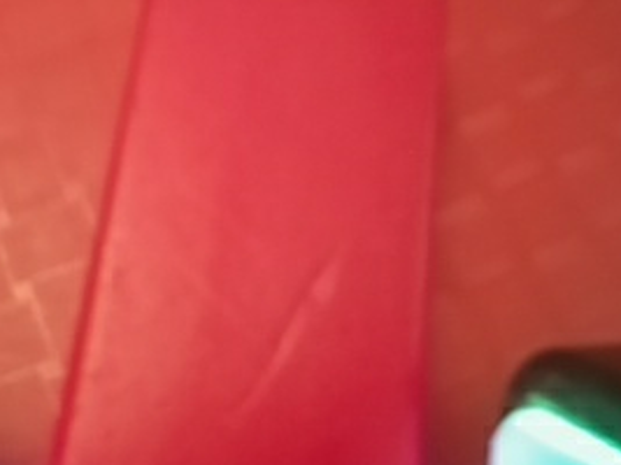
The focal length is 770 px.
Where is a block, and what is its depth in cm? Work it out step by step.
Position in the image: (263, 370)
Edge pixels: (78, 343), (423, 370)
Span in the image = sqrt((423 - 78)^2 + (370 - 343)^2) = 346 px
Physical span: about 3.3 cm
Distance from the camera = focal length * physical span / span in the image = 770 * 3.3 / 346 = 7.3 cm
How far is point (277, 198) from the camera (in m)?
0.08
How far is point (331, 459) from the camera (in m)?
0.07
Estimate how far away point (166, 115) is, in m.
0.08
